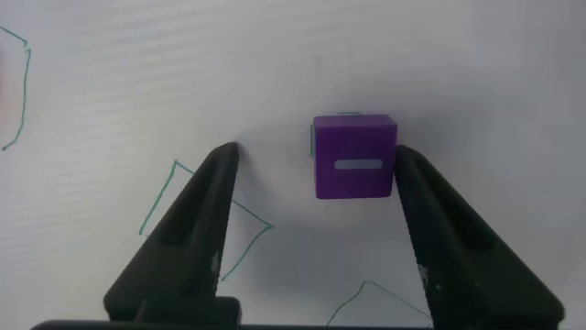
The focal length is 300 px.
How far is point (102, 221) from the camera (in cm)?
14.2
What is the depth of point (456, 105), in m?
0.12
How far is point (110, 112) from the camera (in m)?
0.12
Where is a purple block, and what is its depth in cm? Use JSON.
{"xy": [354, 138], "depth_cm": 10.7}
